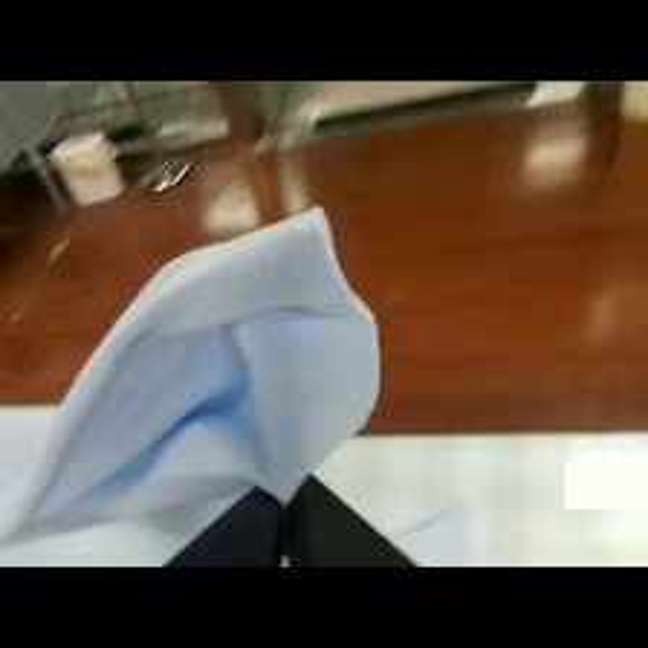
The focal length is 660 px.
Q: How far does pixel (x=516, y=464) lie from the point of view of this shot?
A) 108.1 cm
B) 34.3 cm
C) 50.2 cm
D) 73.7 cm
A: D
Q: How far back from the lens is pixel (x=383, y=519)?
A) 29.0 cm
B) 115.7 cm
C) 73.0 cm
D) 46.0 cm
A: C
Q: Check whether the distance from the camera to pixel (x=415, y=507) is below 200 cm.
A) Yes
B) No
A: A
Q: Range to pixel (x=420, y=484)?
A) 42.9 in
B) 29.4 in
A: B
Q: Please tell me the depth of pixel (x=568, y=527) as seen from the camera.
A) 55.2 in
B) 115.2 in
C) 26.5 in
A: C
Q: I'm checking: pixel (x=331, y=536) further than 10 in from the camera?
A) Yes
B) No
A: B
